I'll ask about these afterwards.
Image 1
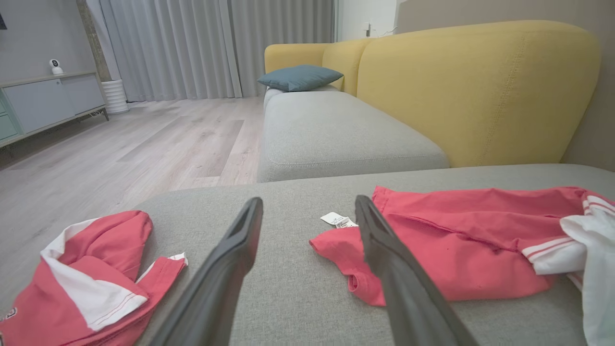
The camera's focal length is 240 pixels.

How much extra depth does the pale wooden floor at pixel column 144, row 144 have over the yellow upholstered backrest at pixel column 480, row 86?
Around 116 cm.
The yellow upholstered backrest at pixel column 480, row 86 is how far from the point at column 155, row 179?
Around 148 cm.
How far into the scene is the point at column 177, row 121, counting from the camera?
Around 235 cm.
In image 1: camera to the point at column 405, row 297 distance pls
Around 6 cm.
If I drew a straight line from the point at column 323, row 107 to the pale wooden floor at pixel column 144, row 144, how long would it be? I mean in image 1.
Around 150 cm.
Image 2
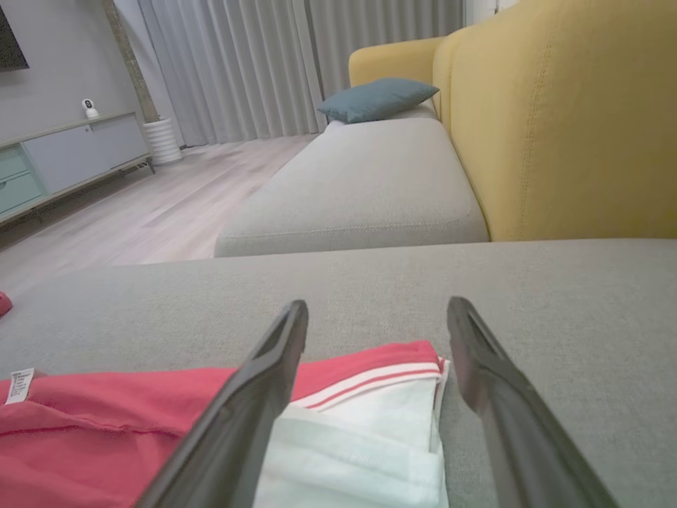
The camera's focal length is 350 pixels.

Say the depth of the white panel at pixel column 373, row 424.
Around 22 cm.
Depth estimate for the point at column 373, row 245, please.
Around 66 cm.
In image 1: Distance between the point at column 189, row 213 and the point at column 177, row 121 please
Around 237 cm.
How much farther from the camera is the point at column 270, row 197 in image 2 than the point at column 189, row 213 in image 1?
44 cm.
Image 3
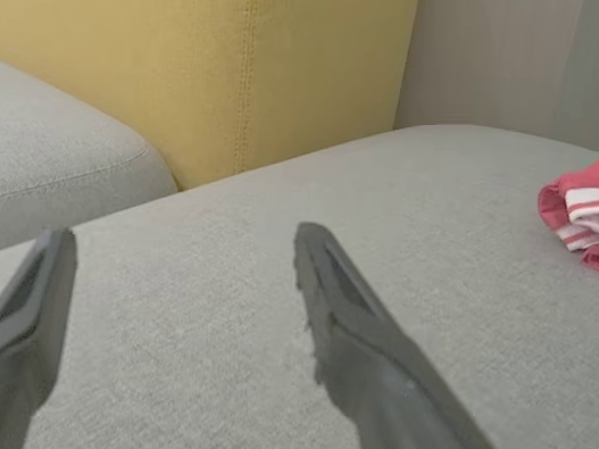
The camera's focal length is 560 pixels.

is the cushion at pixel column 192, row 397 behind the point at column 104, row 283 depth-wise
No.
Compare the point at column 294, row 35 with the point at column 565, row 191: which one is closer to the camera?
The point at column 565, row 191.
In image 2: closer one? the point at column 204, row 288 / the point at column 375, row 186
The point at column 204, row 288.
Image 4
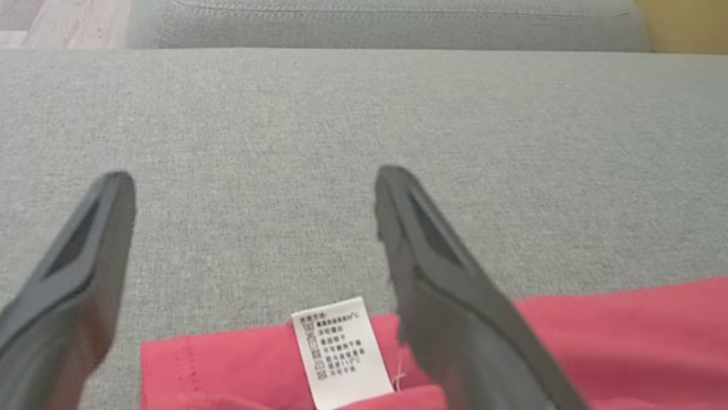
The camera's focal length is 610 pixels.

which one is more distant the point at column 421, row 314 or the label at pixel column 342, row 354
The label at pixel column 342, row 354.
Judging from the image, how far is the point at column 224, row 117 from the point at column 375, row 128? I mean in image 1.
Around 209 cm.
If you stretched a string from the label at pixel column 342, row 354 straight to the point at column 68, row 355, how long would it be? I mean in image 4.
Around 14 cm.
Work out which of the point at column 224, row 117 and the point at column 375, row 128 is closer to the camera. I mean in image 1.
The point at column 375, row 128.
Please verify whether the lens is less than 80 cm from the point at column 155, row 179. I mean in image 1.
No.
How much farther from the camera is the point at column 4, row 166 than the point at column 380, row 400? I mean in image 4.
Around 9 cm.
